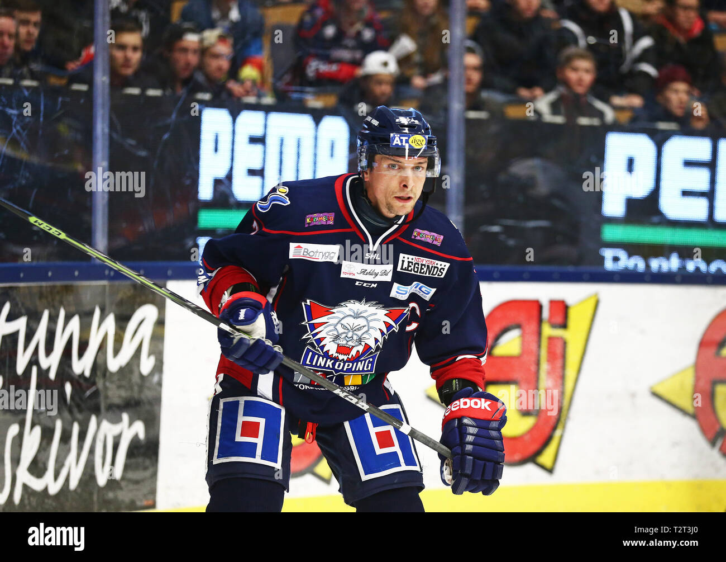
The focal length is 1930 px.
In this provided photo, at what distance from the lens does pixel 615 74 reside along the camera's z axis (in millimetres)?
10086

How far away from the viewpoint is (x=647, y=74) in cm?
1017

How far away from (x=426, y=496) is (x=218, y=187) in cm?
189

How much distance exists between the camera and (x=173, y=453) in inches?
343

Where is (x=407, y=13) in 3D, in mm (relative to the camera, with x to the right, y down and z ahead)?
(217, -1303, 9430)

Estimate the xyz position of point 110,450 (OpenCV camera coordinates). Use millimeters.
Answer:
(-1108, 744, 8492)

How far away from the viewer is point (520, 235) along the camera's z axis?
9.90 metres

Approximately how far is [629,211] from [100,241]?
305 centimetres

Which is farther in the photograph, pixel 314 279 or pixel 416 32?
pixel 416 32

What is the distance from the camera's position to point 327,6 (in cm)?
919

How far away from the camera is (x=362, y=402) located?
6035 mm

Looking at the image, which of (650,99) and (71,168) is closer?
(71,168)

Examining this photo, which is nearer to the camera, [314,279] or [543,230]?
[314,279]

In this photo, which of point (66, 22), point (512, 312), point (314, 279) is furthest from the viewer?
point (512, 312)

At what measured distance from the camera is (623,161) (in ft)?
33.3

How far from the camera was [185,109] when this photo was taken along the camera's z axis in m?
8.81

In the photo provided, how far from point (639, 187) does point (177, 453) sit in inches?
119

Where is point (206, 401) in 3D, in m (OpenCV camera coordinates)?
(-0.72, 0.55, 8.82)

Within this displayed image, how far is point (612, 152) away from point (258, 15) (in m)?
2.21

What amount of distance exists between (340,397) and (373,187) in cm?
68

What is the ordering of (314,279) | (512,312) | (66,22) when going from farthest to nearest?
(512,312), (66,22), (314,279)

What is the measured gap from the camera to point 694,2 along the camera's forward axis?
10.3 meters

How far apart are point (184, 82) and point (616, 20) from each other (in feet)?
8.25
